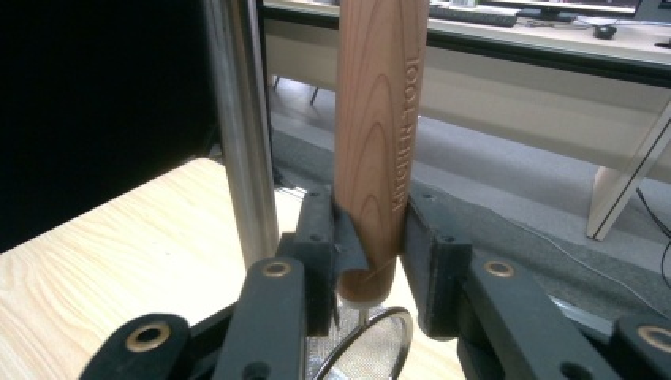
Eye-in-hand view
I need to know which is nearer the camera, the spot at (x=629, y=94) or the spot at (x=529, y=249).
the spot at (x=629, y=94)
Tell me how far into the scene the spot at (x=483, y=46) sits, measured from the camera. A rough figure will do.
935 mm
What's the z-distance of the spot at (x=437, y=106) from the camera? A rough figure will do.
1547 mm
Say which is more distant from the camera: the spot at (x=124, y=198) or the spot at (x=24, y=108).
the spot at (x=24, y=108)
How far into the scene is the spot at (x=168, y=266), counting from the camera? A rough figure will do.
465 mm
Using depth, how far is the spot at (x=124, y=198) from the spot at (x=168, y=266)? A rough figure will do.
197 mm
